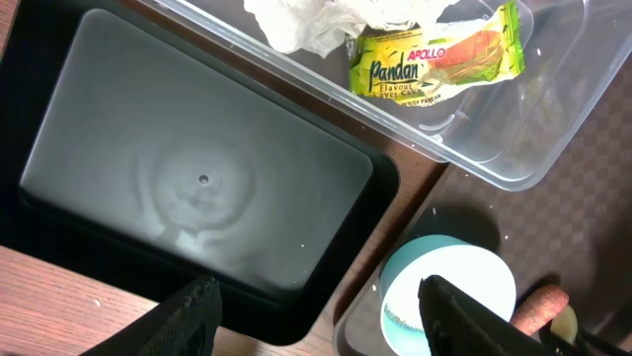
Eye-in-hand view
To extend this photo's scene beyond the yellow-green wrapper, continuing away from the gripper, should I add canvas on the right or left edge? -> right
Suppose the yellow-green wrapper and a cup placed at the exact middle of the image trade positions. Which way does the yellow-green wrapper travel, right or left? -> left
